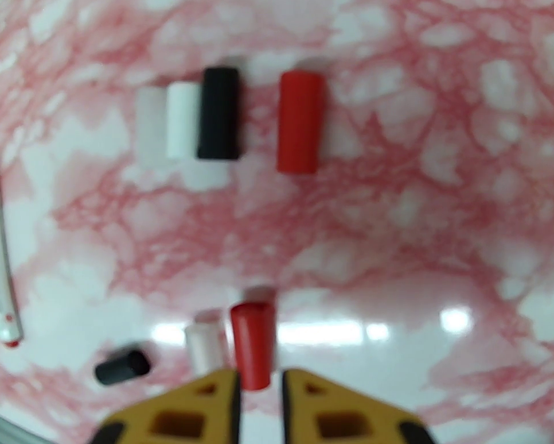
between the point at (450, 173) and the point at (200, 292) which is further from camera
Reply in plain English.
Checking the point at (450, 173) against the point at (200, 292), the farther from the camera turns out to be the point at (200, 292).
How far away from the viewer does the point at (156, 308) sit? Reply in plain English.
The camera is separated from the point at (156, 308) by 6.9 inches.
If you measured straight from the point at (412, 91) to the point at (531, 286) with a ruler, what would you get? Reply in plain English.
The estimated distance from the point at (531, 286) to the point at (412, 91) is 3.8 inches.
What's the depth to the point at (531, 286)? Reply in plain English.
The point at (531, 286) sits 5.2 inches from the camera.
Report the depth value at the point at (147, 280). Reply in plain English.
The camera sees the point at (147, 280) at a depth of 6.9 inches.
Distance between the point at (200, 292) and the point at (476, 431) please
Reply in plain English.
The point at (476, 431) lies at a distance from the point at (200, 292) of about 6.1 inches.
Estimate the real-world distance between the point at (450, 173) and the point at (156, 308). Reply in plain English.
The straight-line distance between the point at (450, 173) and the point at (156, 308) is 5.7 inches.
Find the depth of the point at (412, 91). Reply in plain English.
The range from the camera to the point at (412, 91) is 5.3 inches.
